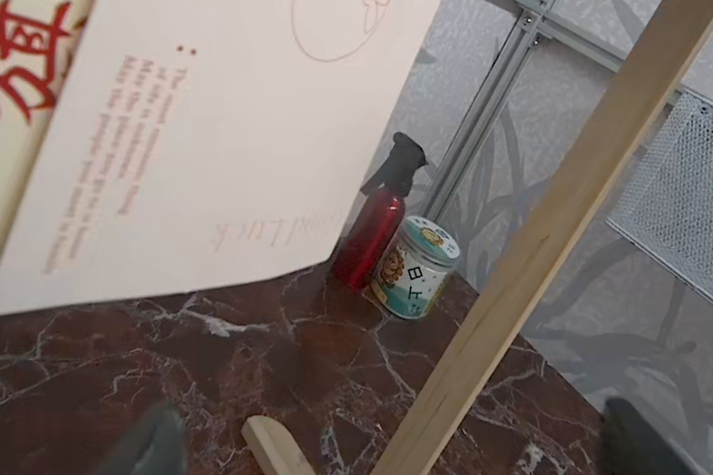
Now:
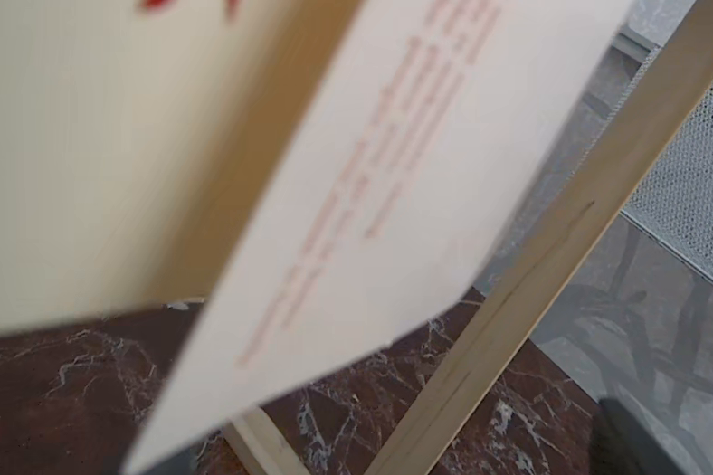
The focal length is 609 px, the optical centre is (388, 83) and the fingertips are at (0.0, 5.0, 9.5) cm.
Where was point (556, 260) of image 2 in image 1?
[517, 291]
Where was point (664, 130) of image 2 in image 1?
[606, 168]
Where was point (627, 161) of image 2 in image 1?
[575, 199]
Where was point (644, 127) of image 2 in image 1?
[587, 170]
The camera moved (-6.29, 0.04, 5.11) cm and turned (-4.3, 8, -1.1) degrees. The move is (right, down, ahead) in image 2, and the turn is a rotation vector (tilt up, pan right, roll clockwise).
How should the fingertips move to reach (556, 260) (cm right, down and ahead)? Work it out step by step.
In image 1: (517, 291)
Lens distortion: small
With the camera's turn undone = (517, 291) rotated by (4.3, -8, 1.1) degrees = (425, 239)
Shift in x = 425 - 556 = -131 px
Pixels from centre = 425 - 388 = 37 px
Depth = (focal length · move right - pixels from centre · move ahead) / shift = (609 · (-6.29) - 37 · 5.11) / (-131) = (-3830.61 - 189.07) / (-131) = -4019.68 / (-131) = 30.7 cm
Right of the camera ≈ 8.5 cm
Down from the camera ≈ 8.3 cm
Offset = (right, down, depth) - fingertips = (8.5, 8.3, 30.7) - (0.0, 5.0, 9.5) = (8.5, 3.3, 21.2) cm
Between the fingers? no
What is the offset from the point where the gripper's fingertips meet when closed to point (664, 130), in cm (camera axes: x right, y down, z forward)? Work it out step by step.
In image 1: (606, 168)
Lens distortion: small
With the camera's turn undone = (606, 168) rotated by (4.3, -8, 1.1) degrees = (512, 123)
Shift in x = 512 - 664 = -152 px
Pixels from centre = 512 - 388 = 124 px
Depth = (focal length · move right - pixels from centre · move ahead) / shift = (609 · (-6.29) - 124 · 5.11) / (-152) = (-3830.61 - 633.64) / (-152) = -4464.25 / (-152) = 29.4 cm
Right of the camera ≈ 13.3 cm
Down from the camera ≈ 2.1 cm
Offset = (right, down, depth) - fingertips = (13.3, 2.1, 29.4) - (0.0, 5.0, 9.5) = (13.3, -2.9, 19.9) cm
Between the fingers? no
